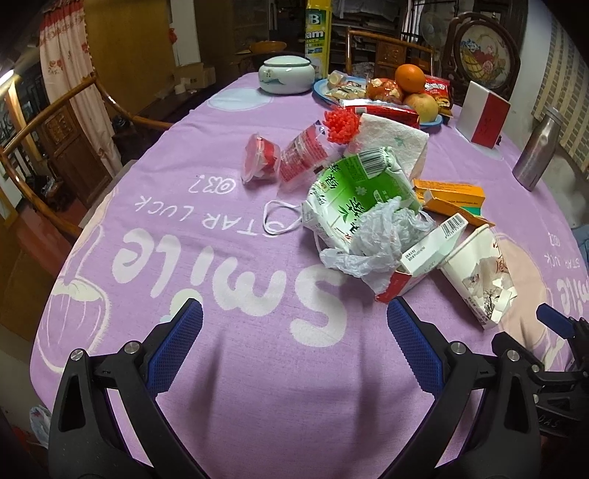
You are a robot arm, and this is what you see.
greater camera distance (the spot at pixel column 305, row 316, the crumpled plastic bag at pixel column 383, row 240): The spot at pixel column 305, row 316
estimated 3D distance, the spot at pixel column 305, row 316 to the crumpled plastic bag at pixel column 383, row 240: 8.5cm
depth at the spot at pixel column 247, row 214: 23.0cm
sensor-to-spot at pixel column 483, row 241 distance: 15.8cm
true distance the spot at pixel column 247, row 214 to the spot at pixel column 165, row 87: 231.5cm
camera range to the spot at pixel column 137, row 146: 126.8cm
